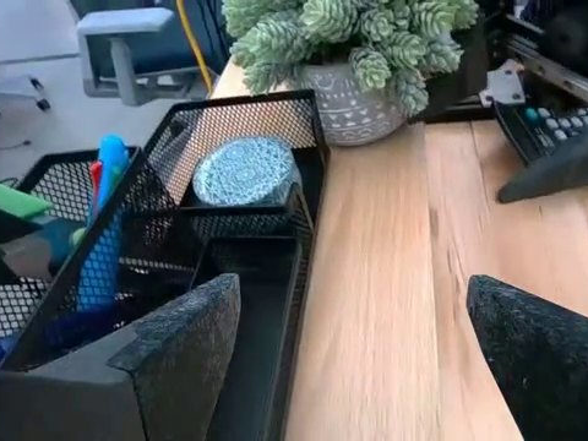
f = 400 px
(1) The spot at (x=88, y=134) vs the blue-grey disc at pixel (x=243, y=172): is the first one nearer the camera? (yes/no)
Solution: No
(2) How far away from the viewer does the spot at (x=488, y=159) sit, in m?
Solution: It's 0.447 m away.
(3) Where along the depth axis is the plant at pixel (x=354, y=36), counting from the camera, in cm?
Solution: It's roughly 24.2 cm from the lens.
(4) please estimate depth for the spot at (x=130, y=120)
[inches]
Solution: It's about 86.3 in away.
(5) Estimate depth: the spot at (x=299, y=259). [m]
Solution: Around 0.196 m.
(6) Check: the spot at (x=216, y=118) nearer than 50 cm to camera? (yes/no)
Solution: Yes
